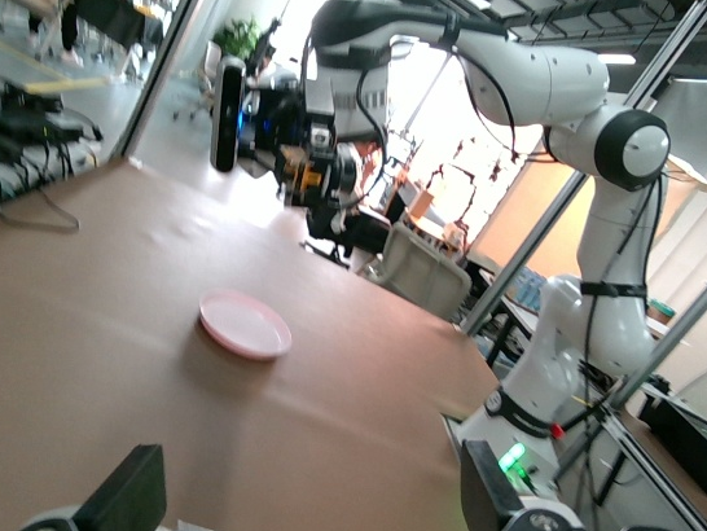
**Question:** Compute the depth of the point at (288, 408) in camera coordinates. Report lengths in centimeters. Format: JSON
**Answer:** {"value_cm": 81.1}

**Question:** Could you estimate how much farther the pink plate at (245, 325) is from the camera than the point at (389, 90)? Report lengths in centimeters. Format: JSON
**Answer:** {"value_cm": 39.4}

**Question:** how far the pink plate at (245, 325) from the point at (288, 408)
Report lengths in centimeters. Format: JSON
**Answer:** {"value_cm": 20.5}

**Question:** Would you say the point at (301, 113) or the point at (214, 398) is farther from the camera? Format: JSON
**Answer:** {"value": "point at (214, 398)"}

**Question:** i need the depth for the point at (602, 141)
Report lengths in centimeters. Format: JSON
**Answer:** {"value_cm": 69.5}

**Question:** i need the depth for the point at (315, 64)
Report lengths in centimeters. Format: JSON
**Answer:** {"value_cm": 51.7}

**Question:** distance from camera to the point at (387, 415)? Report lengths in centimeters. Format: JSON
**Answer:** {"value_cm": 96.4}

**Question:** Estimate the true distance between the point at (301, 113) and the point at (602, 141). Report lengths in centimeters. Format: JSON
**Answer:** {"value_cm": 44.4}

